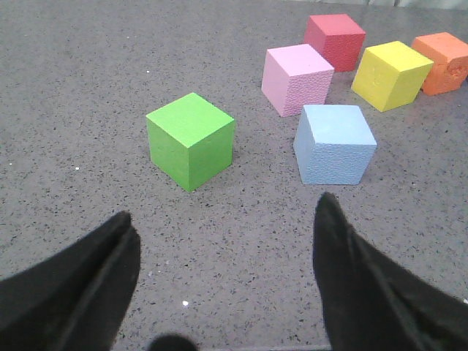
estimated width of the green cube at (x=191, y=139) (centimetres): 9
